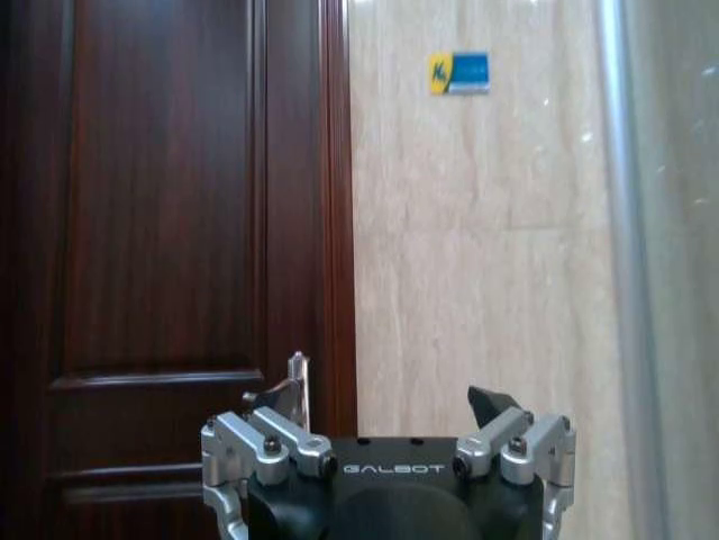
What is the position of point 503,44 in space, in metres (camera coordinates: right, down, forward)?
(0.243, -0.298, 0.618)

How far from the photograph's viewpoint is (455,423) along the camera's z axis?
572 mm

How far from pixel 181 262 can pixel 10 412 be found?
0.361 m

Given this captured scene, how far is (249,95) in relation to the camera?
0.692 m

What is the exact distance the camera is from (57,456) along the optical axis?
644 mm

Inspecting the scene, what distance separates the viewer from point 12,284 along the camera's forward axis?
26.49 inches

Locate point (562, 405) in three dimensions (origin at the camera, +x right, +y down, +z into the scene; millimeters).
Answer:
(317, 154, 572)

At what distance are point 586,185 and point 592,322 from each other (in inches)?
6.72

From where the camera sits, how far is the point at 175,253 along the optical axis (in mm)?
663

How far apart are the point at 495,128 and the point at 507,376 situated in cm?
30.7

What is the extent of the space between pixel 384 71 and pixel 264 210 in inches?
11.17

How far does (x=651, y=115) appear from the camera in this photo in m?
0.602

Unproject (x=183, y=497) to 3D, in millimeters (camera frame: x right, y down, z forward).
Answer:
(-313, 291, 630)

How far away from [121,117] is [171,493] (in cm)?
53.3

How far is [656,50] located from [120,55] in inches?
38.31

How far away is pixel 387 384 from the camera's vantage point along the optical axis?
0.576m

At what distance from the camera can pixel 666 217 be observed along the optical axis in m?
0.588

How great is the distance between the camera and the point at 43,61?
703 millimetres
